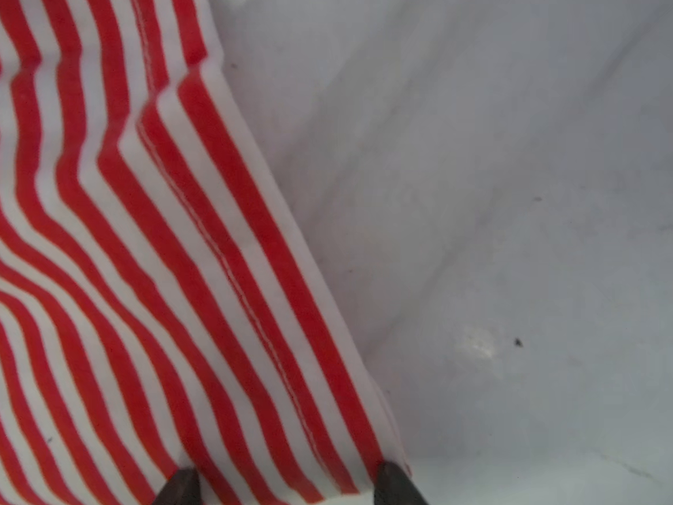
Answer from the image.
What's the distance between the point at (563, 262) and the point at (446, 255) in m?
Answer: Best guess: 0.03 m.
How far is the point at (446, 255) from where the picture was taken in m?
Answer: The camera is 0.10 m from the point at (446, 255).
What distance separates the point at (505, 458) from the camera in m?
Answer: Close to 0.11 m.
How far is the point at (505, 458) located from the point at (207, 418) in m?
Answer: Roughly 0.08 m in a straight line.
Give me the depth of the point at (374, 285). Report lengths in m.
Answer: Maybe 0.10 m.
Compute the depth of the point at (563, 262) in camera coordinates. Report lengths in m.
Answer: 0.10 m.
